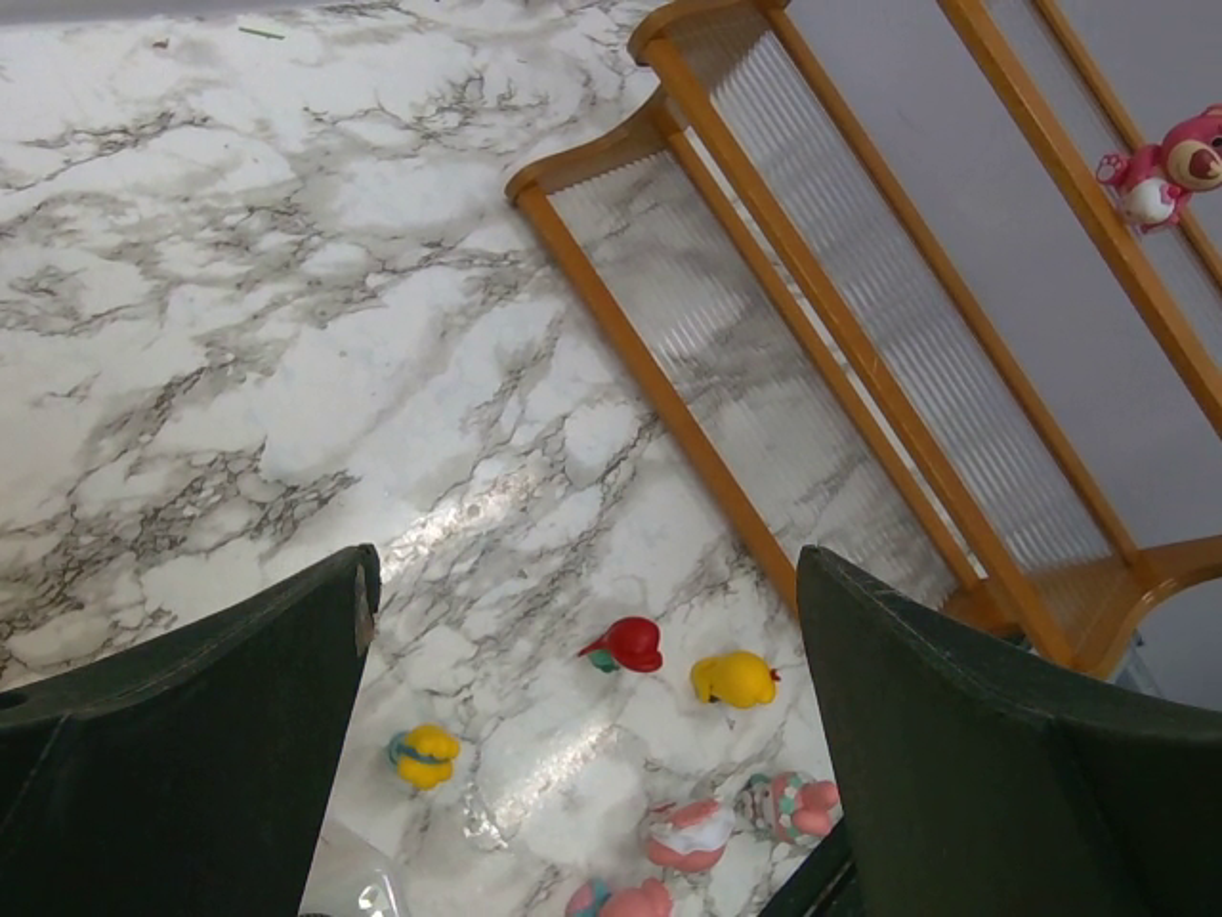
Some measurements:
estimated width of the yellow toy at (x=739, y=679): 3.4 centimetres
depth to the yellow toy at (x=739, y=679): 48.3 centimetres
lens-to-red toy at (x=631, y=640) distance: 45.8 centimetres
